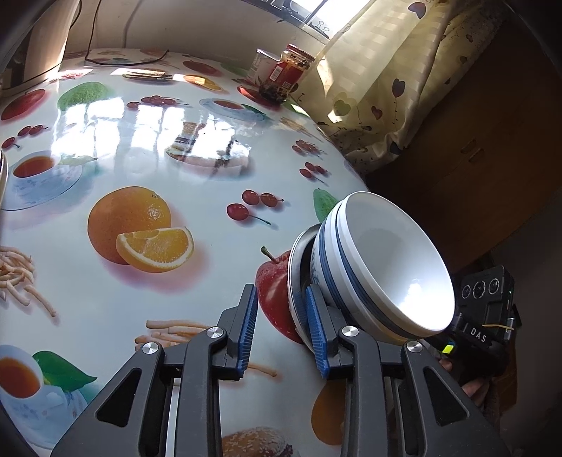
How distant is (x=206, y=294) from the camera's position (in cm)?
13.1

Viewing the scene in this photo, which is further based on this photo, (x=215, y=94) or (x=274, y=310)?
(x=215, y=94)

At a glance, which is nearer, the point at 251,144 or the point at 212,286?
the point at 212,286

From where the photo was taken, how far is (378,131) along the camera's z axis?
60.8 centimetres

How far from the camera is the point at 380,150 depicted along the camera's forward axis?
59.5 centimetres

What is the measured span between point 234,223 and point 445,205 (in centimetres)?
98.1

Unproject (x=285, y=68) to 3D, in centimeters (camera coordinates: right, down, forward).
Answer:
(1.1, -33.1, 33.1)

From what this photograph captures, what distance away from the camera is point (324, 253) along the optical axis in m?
0.120

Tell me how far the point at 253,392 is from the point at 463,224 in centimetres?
102.7

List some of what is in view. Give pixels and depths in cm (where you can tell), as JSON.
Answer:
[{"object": "bowls", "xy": [386, 253], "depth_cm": 15.9}, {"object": "plate", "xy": [297, 266]}]

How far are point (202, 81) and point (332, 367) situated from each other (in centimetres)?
43.5

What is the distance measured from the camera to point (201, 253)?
5.66 inches

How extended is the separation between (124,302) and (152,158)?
0.418 ft

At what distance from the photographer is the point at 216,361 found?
0.066m

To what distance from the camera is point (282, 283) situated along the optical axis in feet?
0.549

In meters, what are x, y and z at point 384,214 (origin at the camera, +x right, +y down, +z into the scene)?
(0.082, -0.017, 0.156)

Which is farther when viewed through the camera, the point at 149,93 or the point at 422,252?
the point at 149,93

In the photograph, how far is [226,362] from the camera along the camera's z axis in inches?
2.60
